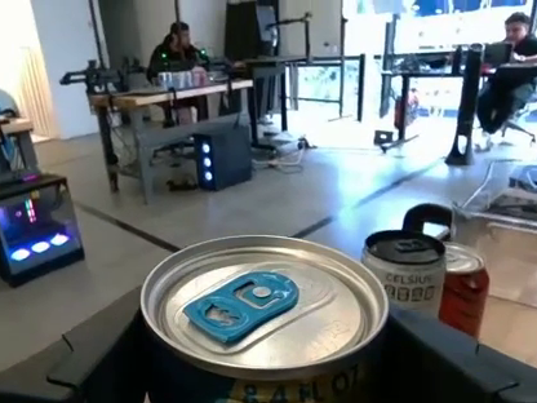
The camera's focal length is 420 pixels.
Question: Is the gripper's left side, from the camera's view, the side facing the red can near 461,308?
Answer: No.

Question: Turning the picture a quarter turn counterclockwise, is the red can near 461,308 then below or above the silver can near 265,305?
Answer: Above.

